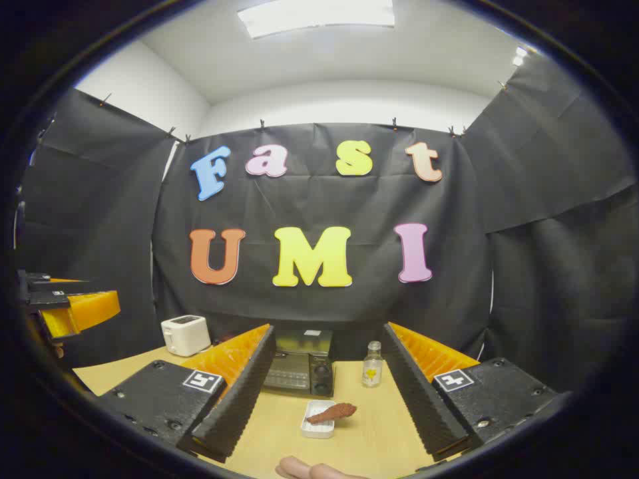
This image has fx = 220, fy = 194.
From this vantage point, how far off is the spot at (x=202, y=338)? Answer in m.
0.764 meters.

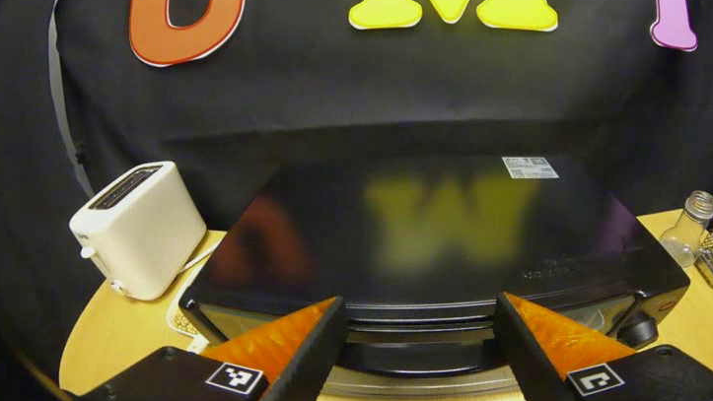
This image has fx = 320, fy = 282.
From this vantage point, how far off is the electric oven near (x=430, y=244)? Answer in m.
0.181 meters.

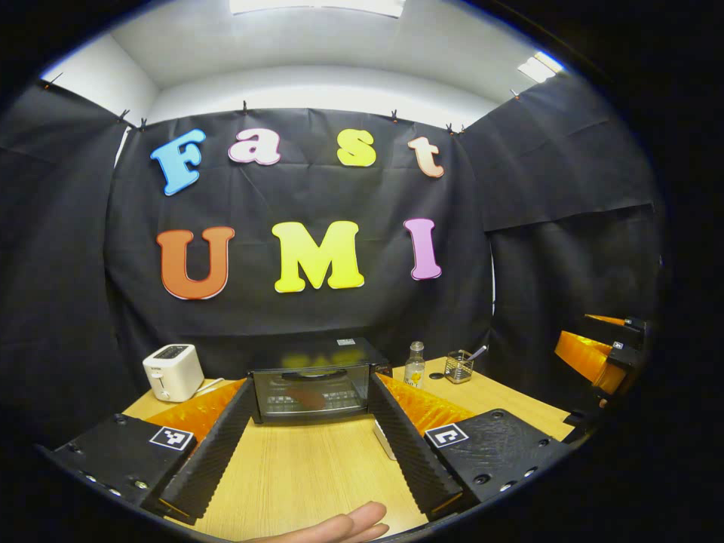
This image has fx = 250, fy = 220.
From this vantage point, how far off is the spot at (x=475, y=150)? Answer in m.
1.052 meters.

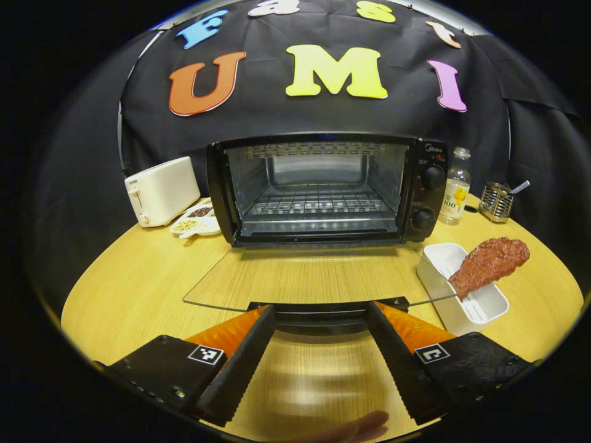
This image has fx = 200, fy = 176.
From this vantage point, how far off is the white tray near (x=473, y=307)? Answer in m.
0.139 meters.

